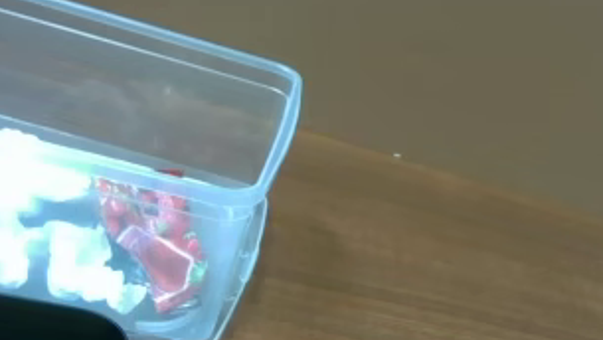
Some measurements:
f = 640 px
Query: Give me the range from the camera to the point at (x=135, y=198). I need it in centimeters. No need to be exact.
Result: 29
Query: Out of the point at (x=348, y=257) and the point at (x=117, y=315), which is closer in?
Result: point at (x=117, y=315)
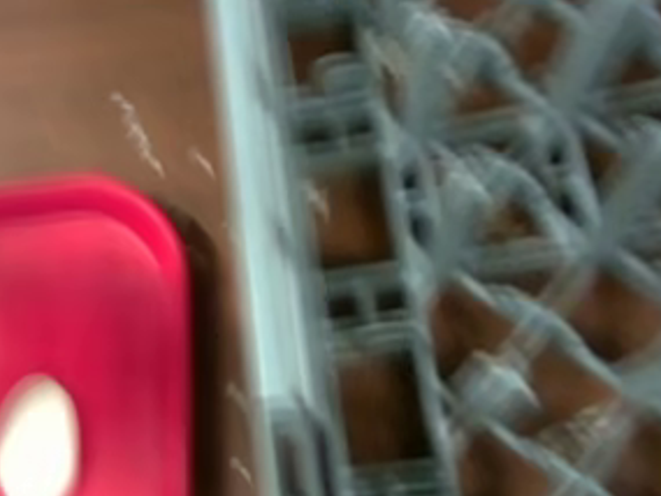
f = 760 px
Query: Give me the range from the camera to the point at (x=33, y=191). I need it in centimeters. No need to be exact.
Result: 31
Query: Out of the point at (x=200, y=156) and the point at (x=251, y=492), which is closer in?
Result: point at (x=251, y=492)
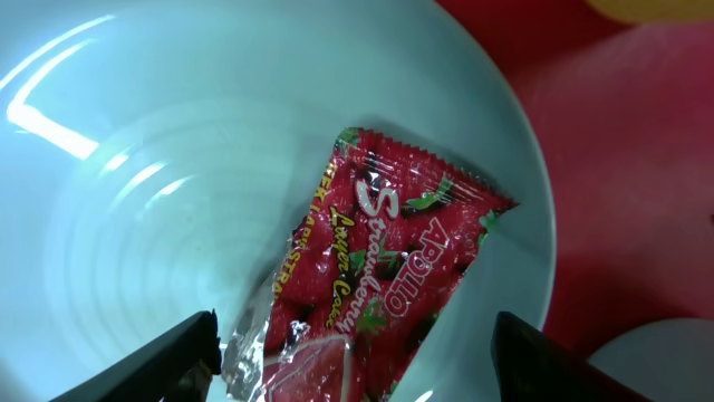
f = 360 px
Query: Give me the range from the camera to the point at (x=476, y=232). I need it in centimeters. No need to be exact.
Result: 11
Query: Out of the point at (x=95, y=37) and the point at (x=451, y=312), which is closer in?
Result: point at (x=95, y=37)
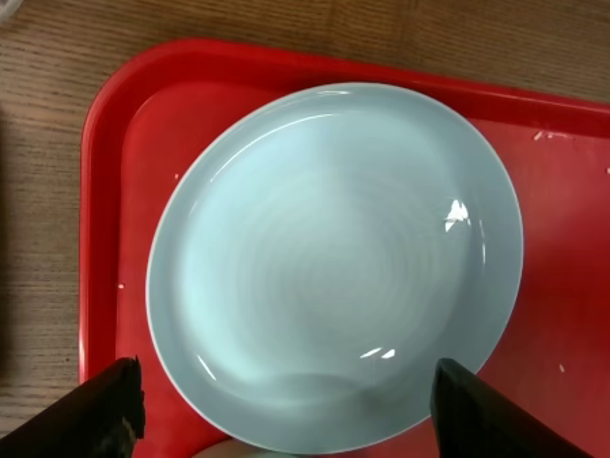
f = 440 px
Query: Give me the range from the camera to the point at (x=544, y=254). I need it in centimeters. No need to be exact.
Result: 26
